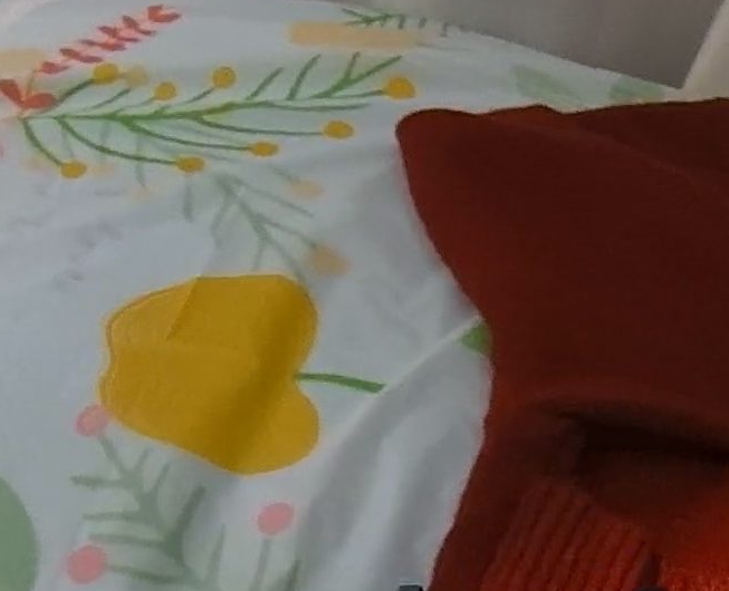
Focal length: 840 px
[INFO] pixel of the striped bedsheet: not in this picture
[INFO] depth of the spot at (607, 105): 38.6 cm
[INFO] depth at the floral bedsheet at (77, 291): 26.2 cm
